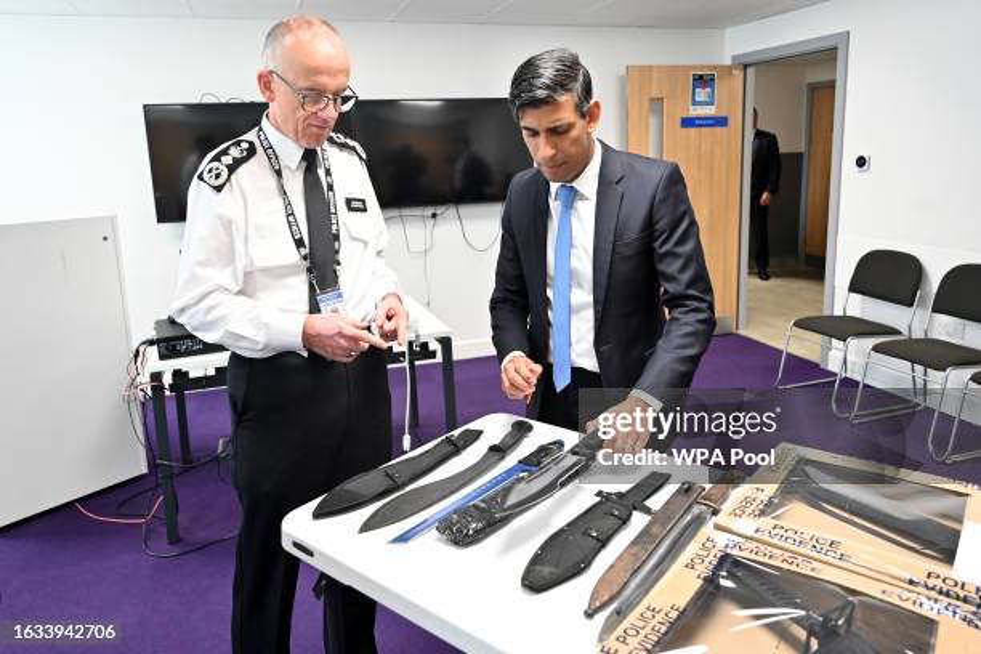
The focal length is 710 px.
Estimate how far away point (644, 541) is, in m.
1.04
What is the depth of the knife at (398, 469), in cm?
131.3
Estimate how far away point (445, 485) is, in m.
1.26
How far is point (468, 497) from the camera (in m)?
1.29
